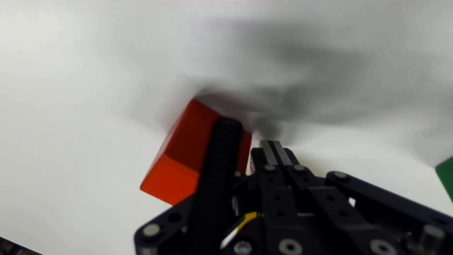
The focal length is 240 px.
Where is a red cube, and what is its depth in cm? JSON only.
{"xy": [173, 179], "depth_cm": 14.3}
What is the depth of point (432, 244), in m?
0.084
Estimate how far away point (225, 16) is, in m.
0.122
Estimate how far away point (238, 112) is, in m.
0.164
